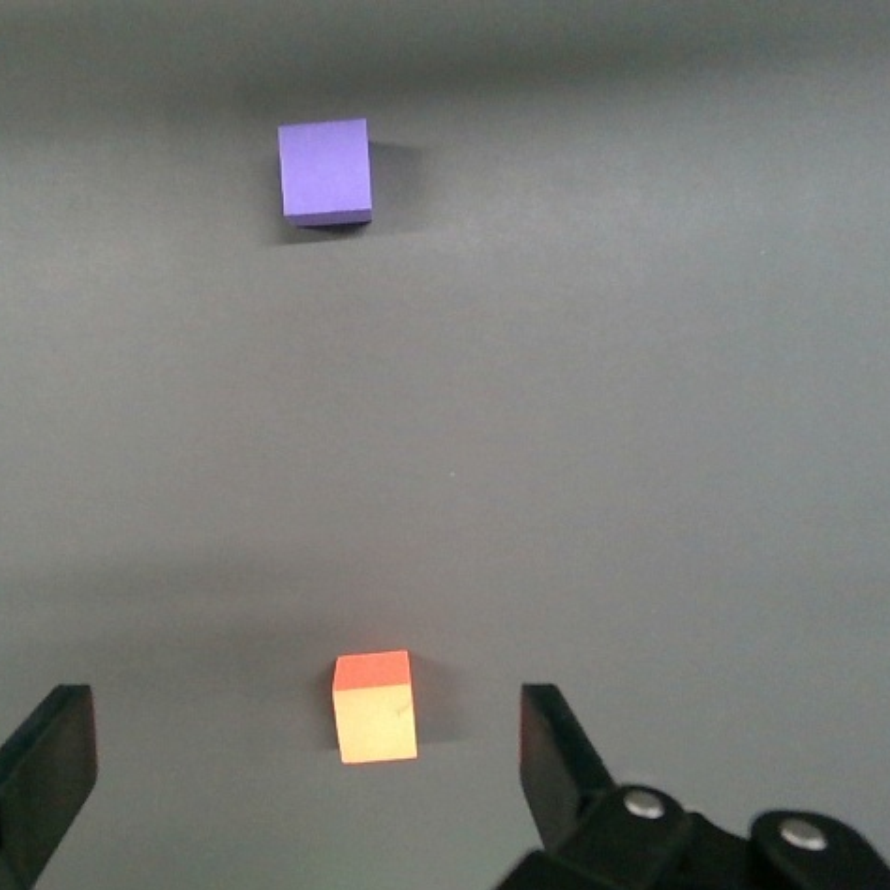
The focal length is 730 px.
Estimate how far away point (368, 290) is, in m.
0.570
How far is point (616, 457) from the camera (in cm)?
58.1
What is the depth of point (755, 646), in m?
0.601
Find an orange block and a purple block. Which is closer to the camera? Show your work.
Orange block: pixel (374, 706), depth ≈ 56.9 cm
Purple block: pixel (327, 169), depth ≈ 50.5 cm
Comparison: 50.5 < 56.9
Closer: purple block
